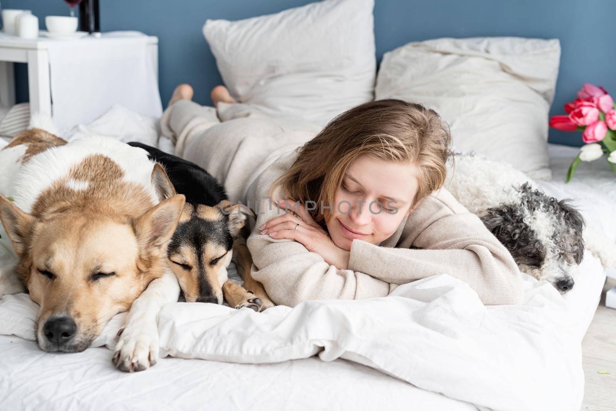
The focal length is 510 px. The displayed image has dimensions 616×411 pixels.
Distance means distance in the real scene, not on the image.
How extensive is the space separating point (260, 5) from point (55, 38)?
59.2 inches

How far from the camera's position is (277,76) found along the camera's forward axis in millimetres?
3602

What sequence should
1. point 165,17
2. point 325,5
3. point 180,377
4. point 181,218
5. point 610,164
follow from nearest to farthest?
1. point 180,377
2. point 181,218
3. point 610,164
4. point 325,5
5. point 165,17

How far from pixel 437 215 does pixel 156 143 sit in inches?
75.8

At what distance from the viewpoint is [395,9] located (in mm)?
3635

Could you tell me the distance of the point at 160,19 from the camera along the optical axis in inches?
170

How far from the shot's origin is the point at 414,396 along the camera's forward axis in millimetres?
1122

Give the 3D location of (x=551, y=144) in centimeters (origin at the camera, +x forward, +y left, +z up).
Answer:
(348, -165, 42)

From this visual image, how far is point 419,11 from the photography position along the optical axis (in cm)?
357

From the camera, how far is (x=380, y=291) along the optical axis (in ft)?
5.13

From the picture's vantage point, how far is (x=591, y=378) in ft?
6.09

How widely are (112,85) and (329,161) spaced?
2750 mm

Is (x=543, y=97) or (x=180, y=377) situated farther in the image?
(x=543, y=97)

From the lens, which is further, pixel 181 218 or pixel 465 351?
pixel 181 218

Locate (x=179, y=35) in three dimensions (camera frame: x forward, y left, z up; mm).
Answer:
(4305, 1077, 1418)

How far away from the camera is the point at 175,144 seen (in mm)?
2984

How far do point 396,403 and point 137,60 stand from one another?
12.3 ft

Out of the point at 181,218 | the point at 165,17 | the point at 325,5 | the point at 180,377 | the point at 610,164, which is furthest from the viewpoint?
the point at 165,17

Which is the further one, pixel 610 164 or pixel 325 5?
pixel 325 5

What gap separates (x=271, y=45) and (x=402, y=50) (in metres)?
0.90

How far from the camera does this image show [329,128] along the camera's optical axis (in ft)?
6.05

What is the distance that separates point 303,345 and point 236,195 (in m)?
1.20

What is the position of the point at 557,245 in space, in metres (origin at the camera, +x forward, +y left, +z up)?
(1.82, -0.88, -0.14)
